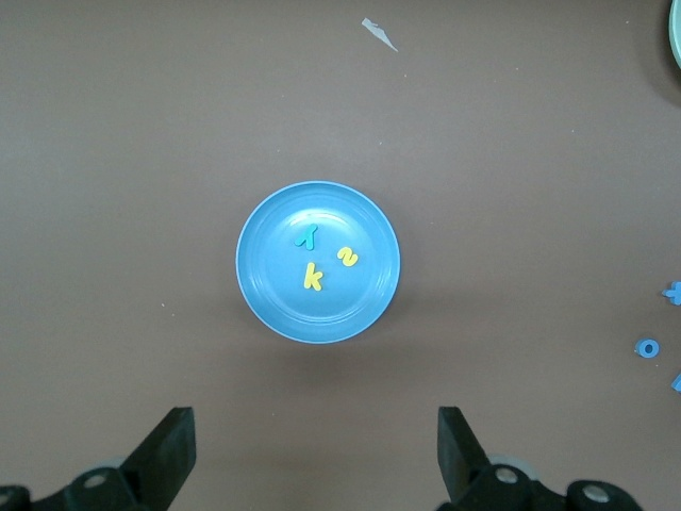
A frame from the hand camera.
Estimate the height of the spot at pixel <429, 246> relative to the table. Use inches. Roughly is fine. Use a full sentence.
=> Measured up from the table, the spot at pixel <429, 246> is at 0 inches.
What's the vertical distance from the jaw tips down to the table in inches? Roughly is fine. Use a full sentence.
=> The tool tip's height over the table is 14 inches.
